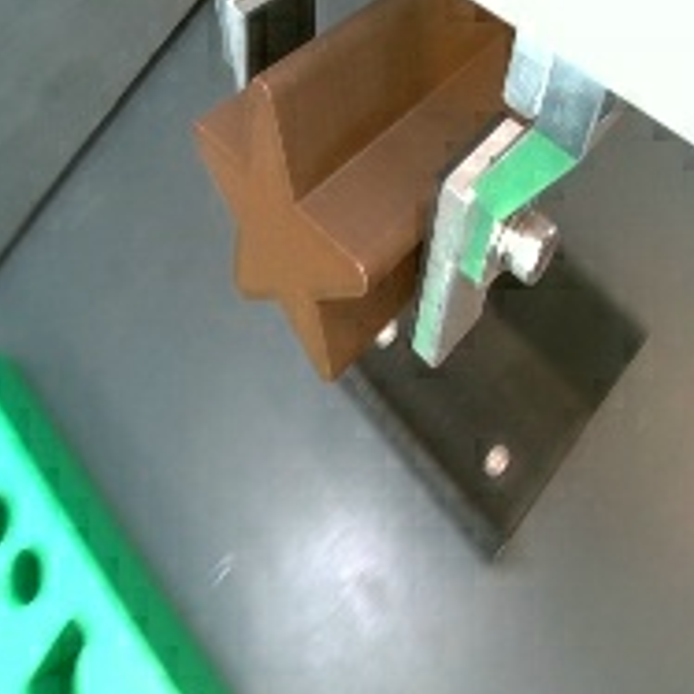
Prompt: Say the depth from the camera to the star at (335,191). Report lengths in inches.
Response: 4.9 inches

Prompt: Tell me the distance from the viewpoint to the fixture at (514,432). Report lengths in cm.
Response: 29.7 centimeters

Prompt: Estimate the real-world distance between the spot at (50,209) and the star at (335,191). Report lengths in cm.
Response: 34.0 centimeters

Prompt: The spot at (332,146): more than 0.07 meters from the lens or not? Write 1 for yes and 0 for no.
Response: 1

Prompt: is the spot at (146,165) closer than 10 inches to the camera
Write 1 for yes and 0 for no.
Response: 0

